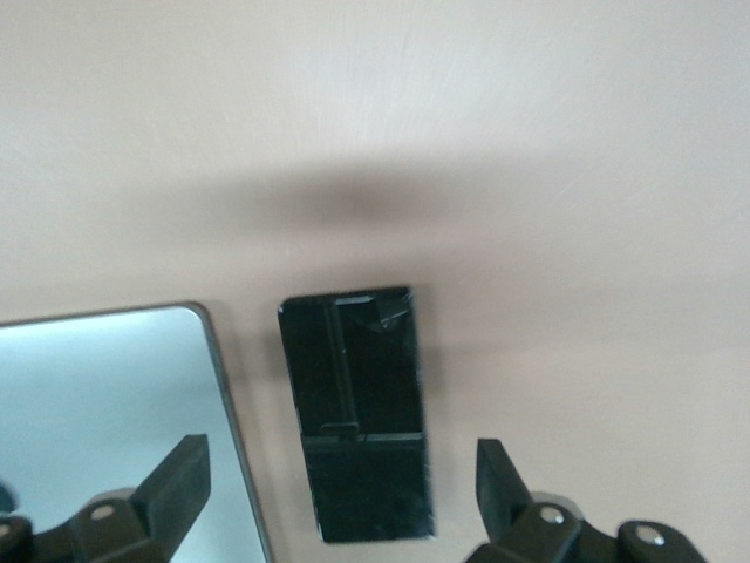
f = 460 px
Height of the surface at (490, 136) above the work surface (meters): 0.00
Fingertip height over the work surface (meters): 0.08
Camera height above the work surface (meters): 0.22
